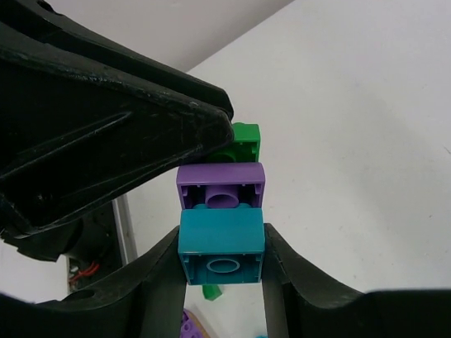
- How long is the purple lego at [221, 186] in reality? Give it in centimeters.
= 3.3
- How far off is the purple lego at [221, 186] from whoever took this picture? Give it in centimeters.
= 13.0
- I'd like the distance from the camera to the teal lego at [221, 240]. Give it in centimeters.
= 12.4
